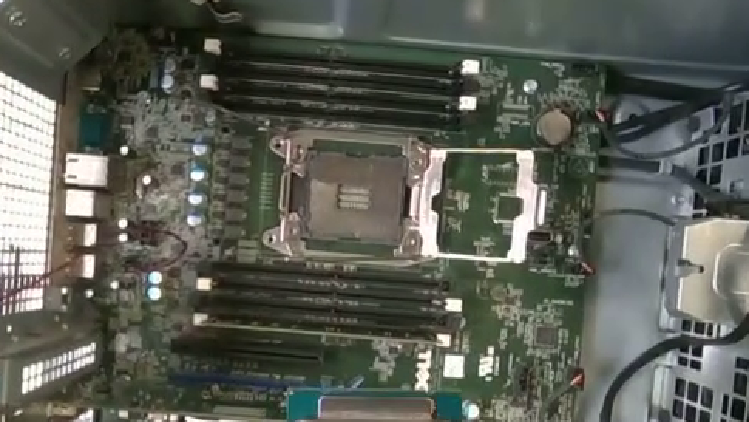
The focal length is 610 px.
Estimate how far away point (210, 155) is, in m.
0.361
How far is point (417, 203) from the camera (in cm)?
35.5
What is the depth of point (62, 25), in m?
0.276
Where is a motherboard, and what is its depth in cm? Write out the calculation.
Pixel: (342, 215)
Opposite edges: (99, 264), (582, 290)
Apparent span = √((582 - 99)² + (290 - 264)²) = 484 px
Actual span ≈ 28.8 cm
Distance = focal length × actual span / apparent span = 610 × 28.8 / 484 = 36.3 cm
